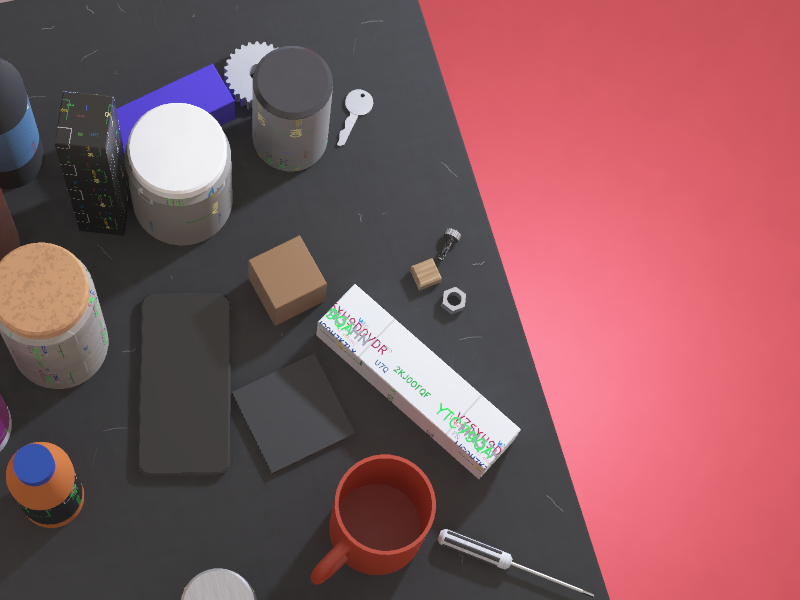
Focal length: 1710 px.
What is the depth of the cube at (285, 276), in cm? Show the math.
Actual size ≈ 6.1 cm
Endpoints: (272, 249), (303, 311)
Apparent size = √((303 - 272)² + (311 - 249)²) = 69 px
Distance = focal length · actual size / apparent size = 1710 · 6.1 / 69 = 151.2 cm
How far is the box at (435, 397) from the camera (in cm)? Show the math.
Actual size ≈ 18.5 cm
Endpoints: (333, 306), (499, 454)
Apparent size = √((499 - 333)² + (454 - 306)²) = 222 px
Distance = focal length · actual size / apparent size = 1710 · 18.5 / 222 = 142.5 cm
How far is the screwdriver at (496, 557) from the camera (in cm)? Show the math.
Actual size ≈ 13.6 cm
Endpoints: (439, 535), (593, 595)
Apparent size = √((593 - 439)² + (595 - 535)²) = 165 px
Distance = focal length · actual size / apparent size = 1710 · 13.6 / 165 = 140.9 cm
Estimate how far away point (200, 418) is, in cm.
142.1
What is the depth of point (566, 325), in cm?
225.3
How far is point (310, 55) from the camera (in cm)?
140.5
